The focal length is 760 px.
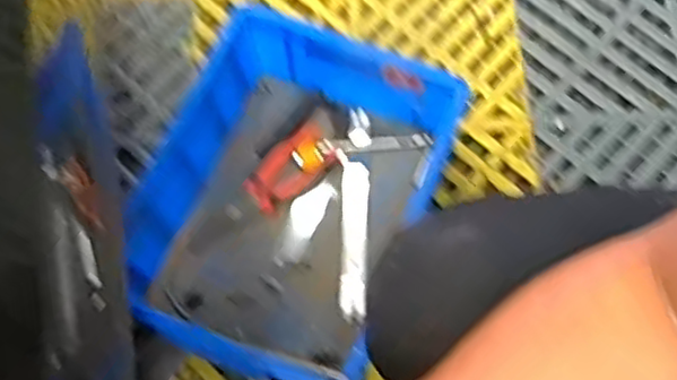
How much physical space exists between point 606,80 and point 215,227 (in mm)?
493

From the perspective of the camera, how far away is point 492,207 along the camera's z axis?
1.564ft

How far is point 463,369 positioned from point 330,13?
0.643 metres

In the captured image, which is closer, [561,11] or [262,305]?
[262,305]

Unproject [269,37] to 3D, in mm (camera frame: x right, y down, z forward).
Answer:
(-76, -167, 846)

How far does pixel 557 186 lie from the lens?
86.8cm

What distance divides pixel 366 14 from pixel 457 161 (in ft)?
0.733

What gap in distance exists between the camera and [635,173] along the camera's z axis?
867mm

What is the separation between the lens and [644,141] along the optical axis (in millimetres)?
873

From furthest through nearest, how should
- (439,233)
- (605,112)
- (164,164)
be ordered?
1. (605,112)
2. (164,164)
3. (439,233)

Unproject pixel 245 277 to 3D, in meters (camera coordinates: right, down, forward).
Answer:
(-0.098, 0.093, 0.822)

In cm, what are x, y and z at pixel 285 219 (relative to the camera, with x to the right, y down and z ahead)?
(-5.8, 3.3, 84.1)

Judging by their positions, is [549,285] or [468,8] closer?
[549,285]

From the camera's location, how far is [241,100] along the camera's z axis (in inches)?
33.05

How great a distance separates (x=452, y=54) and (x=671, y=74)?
26.8cm

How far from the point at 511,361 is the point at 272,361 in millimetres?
336

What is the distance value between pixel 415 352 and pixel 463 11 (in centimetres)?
57.2

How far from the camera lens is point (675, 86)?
2.957 feet

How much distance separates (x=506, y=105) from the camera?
89.7 cm

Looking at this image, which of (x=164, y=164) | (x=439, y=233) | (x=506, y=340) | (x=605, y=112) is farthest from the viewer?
(x=605, y=112)

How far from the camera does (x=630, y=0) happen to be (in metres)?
0.942

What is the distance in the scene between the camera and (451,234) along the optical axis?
1.544 feet

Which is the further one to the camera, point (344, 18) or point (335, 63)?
point (344, 18)
